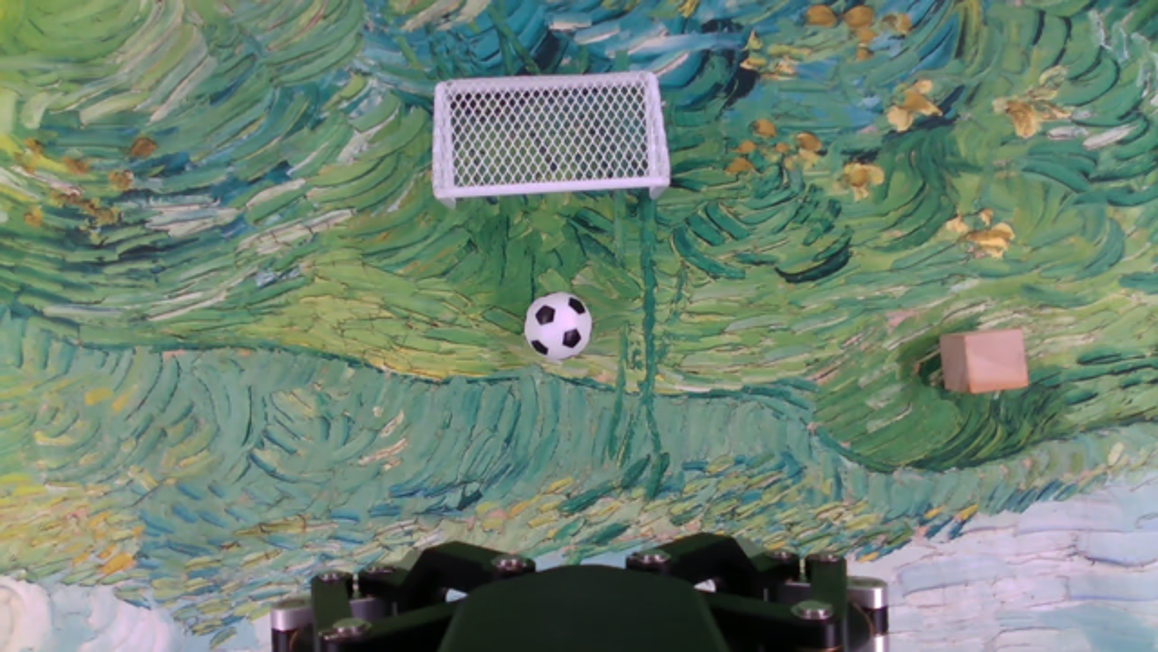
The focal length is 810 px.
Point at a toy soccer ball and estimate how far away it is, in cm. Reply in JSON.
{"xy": [556, 326], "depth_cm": 41.2}
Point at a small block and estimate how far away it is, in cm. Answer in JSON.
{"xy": [983, 355], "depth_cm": 42.0}
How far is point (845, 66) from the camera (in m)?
0.45
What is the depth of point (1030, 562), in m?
0.45
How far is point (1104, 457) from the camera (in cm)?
45.2
